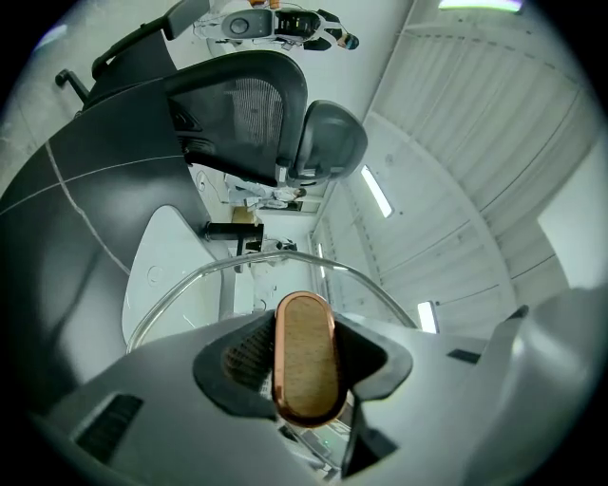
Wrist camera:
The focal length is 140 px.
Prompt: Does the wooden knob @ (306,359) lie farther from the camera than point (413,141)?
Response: no

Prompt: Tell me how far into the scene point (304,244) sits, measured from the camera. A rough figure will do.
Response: ~566 centimetres

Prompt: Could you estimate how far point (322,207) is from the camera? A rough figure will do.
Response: ~488 centimetres

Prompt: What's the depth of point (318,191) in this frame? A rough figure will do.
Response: ~446 centimetres

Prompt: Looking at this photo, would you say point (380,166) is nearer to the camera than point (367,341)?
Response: no

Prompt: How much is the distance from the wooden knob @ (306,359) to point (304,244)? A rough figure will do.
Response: ~559 centimetres

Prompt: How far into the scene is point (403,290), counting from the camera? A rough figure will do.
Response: ~191 centimetres

